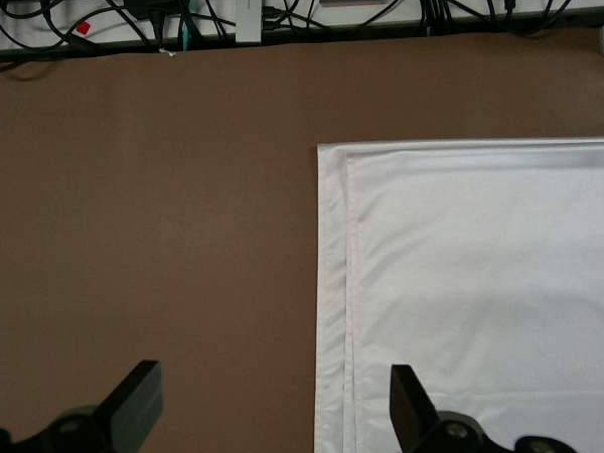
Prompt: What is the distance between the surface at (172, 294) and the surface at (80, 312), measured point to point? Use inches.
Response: About 5.9 inches

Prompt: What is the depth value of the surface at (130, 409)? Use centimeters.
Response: About 12.3 centimeters

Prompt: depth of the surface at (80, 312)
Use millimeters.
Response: About 592 millimeters

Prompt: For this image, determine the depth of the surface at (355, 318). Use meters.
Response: About 0.562 meters

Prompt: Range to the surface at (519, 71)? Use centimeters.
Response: About 56.1 centimeters

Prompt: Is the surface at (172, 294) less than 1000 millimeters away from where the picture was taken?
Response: Yes

